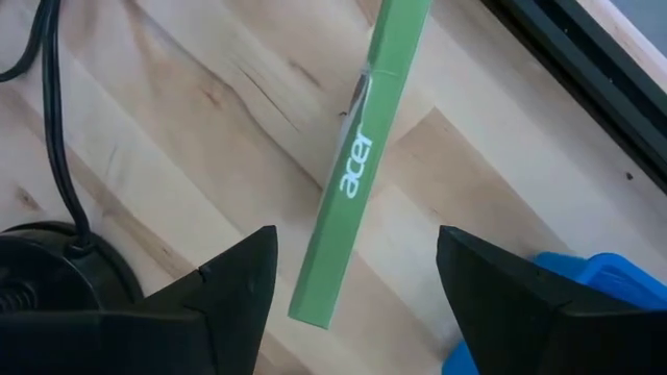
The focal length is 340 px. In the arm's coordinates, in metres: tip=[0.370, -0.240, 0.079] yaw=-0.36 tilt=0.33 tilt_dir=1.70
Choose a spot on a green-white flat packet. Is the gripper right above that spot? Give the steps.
Green-white flat packet: pixel (360, 168)
Where the gripper would land: (376, 207)
Offset right in the image ≈ -0.002 m
Offset up in the image ≈ 0.024 m
Image right, in the arm's axes = (cos(yaw), sin(yaw)) = (cos(-0.36), sin(-0.36)) = (0.936, -0.352)
Image up, in the arm's axes = (-sin(yaw), cos(yaw)) = (0.352, 0.936)
Move = offset right × image right + offset up × image up = -0.002 × (0.936, -0.352) + 0.024 × (0.352, 0.936) = (0.007, 0.023) m
New position = tip + move = (0.370, -0.240) + (0.007, 0.023) = (0.377, -0.217) m
Distance to move = √(0.007² + 0.023²) = 0.024 m
Lined up (within 0.02 m)? 0.024 ≥ 0.02, so no
